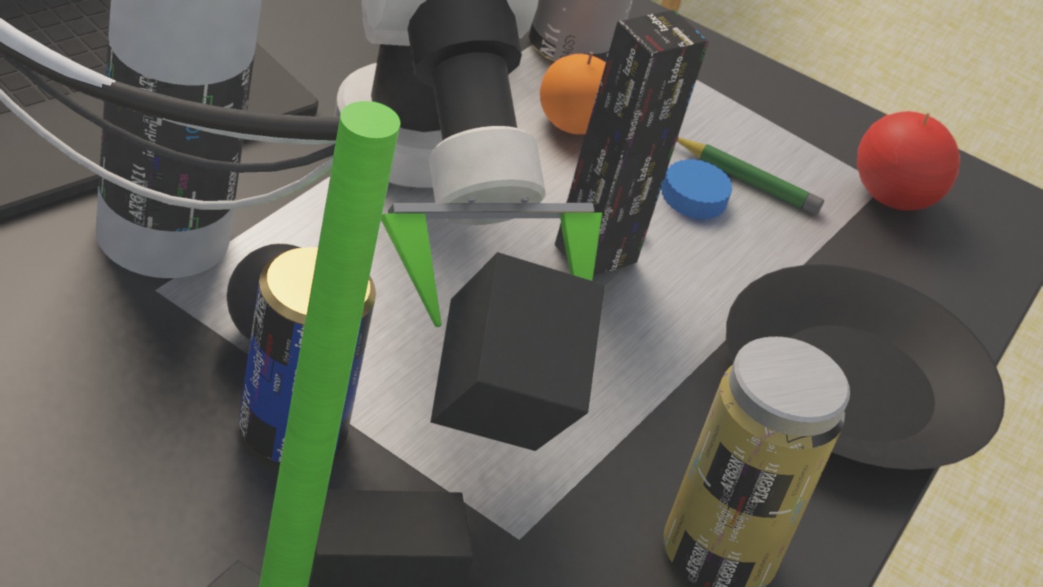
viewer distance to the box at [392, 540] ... 1.03 m.
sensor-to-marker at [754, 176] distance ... 1.40 m.
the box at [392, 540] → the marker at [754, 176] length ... 0.50 m.
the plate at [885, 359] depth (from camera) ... 1.28 m.
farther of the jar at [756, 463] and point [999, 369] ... Point [999, 369].
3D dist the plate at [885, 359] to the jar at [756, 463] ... 0.29 m.
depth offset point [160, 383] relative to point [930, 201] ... -0.26 m.
